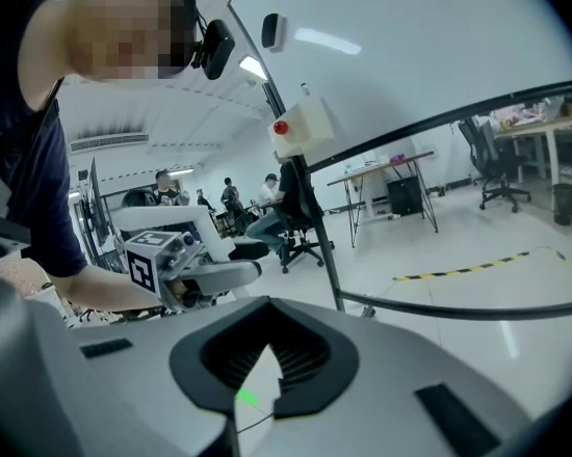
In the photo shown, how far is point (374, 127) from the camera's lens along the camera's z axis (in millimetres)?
271

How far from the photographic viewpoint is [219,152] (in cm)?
422.6

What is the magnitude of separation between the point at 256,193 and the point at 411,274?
385.9cm

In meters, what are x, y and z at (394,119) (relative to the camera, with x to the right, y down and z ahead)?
(0.219, -0.206, 0.239)

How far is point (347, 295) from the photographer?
0.515 meters

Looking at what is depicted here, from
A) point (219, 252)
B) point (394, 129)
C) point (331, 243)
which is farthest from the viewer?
point (331, 243)

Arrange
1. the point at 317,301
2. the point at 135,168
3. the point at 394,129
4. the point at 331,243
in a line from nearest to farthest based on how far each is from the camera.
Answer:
1. the point at 394,129
2. the point at 317,301
3. the point at 331,243
4. the point at 135,168

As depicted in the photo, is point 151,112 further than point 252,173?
No

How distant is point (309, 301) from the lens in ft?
3.687

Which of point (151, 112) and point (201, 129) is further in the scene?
point (201, 129)

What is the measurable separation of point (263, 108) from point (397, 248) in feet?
12.757

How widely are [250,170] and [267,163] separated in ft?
2.005

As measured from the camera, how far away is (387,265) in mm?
1170

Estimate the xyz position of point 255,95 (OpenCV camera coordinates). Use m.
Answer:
(-0.566, -2.717, 2.523)

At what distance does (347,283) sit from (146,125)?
386.7 centimetres

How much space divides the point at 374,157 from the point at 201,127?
12.076 feet

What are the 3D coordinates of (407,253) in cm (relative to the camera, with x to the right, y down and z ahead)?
(102.9, 22.7, 118.1)

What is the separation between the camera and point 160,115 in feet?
6.150

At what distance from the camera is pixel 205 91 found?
6.186 feet

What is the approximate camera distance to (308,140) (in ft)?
0.956

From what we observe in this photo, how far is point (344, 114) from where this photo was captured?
29.9 cm

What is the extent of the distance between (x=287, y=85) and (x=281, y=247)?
1551mm

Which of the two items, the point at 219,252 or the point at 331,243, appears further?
the point at 331,243
